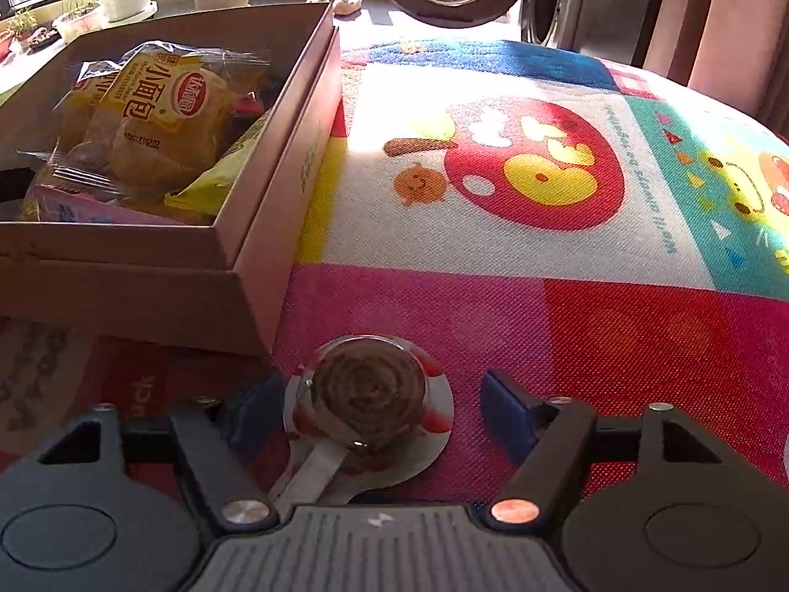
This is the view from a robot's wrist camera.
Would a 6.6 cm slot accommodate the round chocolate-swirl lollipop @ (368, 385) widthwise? Yep.
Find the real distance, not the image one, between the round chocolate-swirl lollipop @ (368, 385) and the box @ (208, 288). 5.9 cm.
